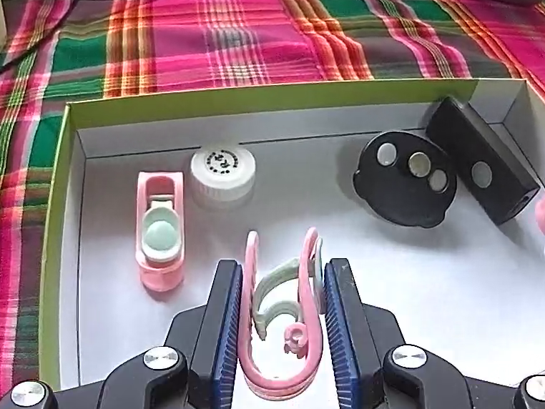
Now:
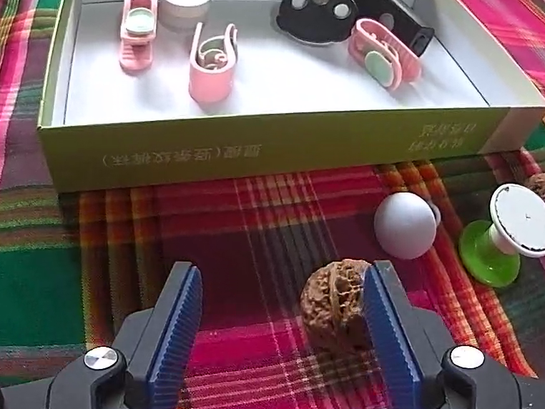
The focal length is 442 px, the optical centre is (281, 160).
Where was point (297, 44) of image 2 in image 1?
[375, 222]
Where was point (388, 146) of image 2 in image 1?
hidden
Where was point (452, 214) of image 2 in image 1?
out of view
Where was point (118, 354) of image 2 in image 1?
on the gripper
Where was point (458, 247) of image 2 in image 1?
out of view
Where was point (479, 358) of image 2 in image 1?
on the gripper
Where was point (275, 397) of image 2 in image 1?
out of view
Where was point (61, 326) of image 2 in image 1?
out of view
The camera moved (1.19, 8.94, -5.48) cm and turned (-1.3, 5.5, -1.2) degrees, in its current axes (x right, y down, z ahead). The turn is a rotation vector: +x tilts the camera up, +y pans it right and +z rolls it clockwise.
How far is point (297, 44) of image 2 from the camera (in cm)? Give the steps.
Same point in image 1: (375, 222)
Lens distortion: small
Corrected for the turn = (375, 222) rotated by (1.3, -5.5, 1.2) degrees = (330, 212)
Parallax in y = 212 - 44 = 168 px
Pixels from centre = 212 - 160 = 52 px
Depth = (focal length × move down - pixels from centre × move ahead) / parallax = (442 × 8.94 - 52 × (-5.48)) / 168 = (3951.48 - (-284.96)) / 168 = 4236.44 / 168 = 25.2 cm
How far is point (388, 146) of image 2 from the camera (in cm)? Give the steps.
Same point in image 1: hidden, so can't triangulate
Depth by eye ≈ 18.8 cm
